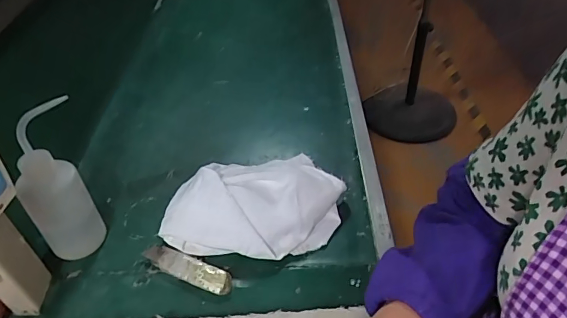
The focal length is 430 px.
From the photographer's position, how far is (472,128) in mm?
1897

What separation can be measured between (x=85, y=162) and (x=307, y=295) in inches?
14.14

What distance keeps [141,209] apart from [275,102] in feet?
0.948

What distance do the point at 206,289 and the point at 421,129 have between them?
160.2 cm

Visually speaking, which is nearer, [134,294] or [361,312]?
[361,312]

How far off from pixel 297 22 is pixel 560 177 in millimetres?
874

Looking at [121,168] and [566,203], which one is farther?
[121,168]

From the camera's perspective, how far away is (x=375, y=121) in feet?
6.255

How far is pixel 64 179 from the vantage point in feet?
1.497

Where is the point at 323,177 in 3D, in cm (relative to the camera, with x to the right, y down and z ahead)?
(4.8, 2.2, 52.5)

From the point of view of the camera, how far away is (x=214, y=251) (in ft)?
1.591

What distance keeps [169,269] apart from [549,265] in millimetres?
361

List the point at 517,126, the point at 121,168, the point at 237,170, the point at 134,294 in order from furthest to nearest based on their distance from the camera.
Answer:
the point at 121,168 → the point at 237,170 → the point at 134,294 → the point at 517,126

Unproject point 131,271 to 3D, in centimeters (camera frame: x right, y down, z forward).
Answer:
(-17.1, 12.7, 48.4)

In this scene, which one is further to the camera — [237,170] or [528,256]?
[237,170]

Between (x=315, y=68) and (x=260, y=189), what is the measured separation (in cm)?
35.8

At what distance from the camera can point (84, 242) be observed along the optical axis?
0.493 metres

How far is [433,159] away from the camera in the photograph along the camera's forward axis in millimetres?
1788

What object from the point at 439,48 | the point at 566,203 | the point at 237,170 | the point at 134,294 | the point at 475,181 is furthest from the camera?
the point at 439,48

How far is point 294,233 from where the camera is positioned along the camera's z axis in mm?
492

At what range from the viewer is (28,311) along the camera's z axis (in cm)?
44.0

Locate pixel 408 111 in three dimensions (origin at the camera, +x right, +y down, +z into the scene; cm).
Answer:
(54.6, -20.6, 187.4)

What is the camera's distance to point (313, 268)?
18.53 inches
